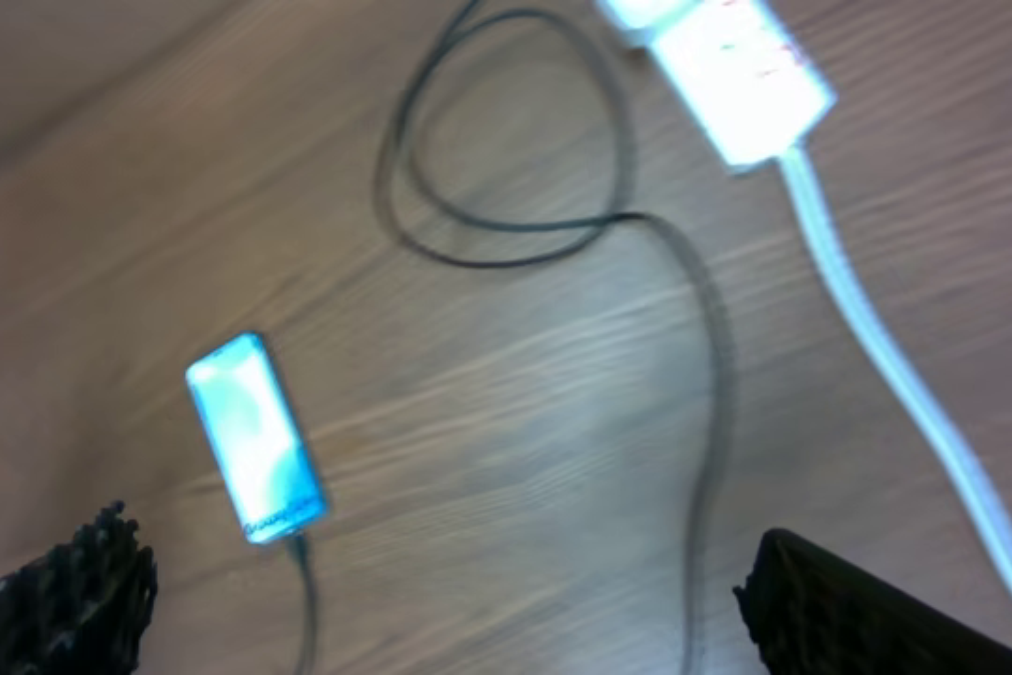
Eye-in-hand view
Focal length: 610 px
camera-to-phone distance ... 49 cm
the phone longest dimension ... 16 cm
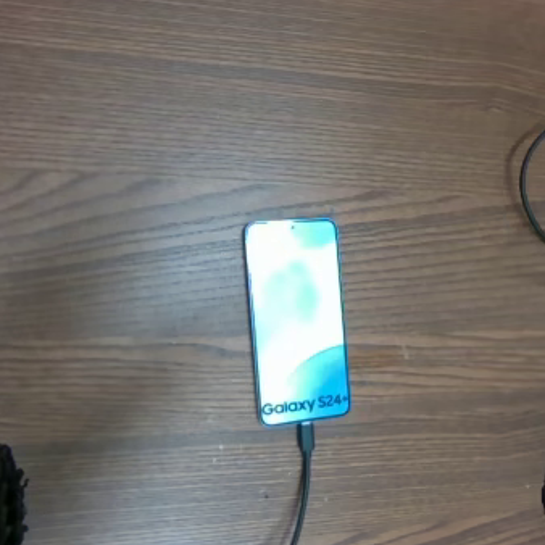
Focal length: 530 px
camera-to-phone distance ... 41 cm
